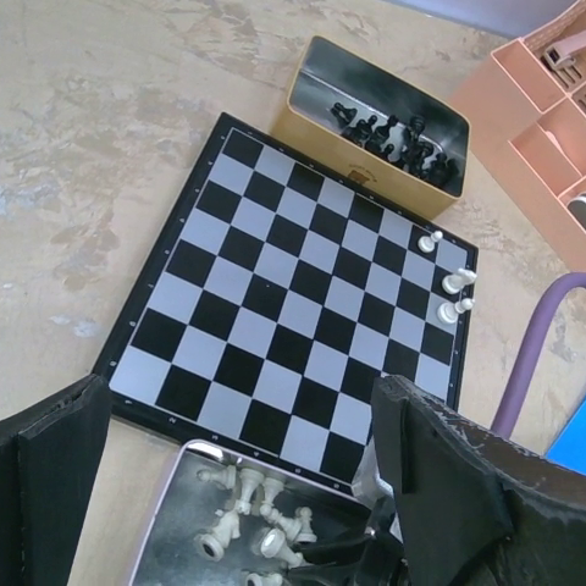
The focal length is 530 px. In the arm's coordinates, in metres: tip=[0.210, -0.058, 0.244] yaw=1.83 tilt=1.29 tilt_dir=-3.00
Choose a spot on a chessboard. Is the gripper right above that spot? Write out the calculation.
Chessboard: pixel (287, 298)
Where the gripper would land: (137, 475)
Error right in the picture: about 0.100 m
Error up in the picture: about 0.137 m
Picture right, in the arm's axes = (cos(yaw), sin(yaw)) = (cos(1.83), sin(1.83)) = (-0.256, 0.967)
Picture up, in the arm's axes = (-sin(yaw), cos(yaw)) = (-0.967, -0.256)
Move = error right * picture right + error up * picture up = 0.100 * (-0.256, 0.967) + 0.137 * (-0.967, -0.256) = (-0.158, 0.062) m
Target = tip + move = (0.210, -0.058) + (-0.158, 0.062) = (0.052, 0.004) m
Length of the move = sqrt((-0.158)^2 + 0.062^2) = 0.170 m
Lined up (within 0.02 m)? 0.170 >= 0.02, so no
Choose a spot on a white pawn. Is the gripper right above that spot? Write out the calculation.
White pawn: pixel (211, 542)
Where the gripper would land: (137, 475)
Error right in the picture: about 0.048 m
Error up in the picture: about -0.041 m
Picture right, in the arm's axes = (cos(yaw), sin(yaw)) = (cos(1.83), sin(1.83)) = (-0.256, 0.967)
Picture up, in the arm's axes = (-sin(yaw), cos(yaw)) = (-0.967, -0.256)
Move = error right * picture right + error up * picture up = 0.048 * (-0.256, 0.967) + (-0.041) * (-0.967, -0.256) = (0.027, 0.057) m
Target = tip + move = (0.210, -0.058) + (0.027, 0.057) = (0.237, -0.001) m
Length of the move = sqrt(0.027^2 + 0.057^2) = 0.063 m
Lined up (within 0.02 m)? 0.063 >= 0.02, so no
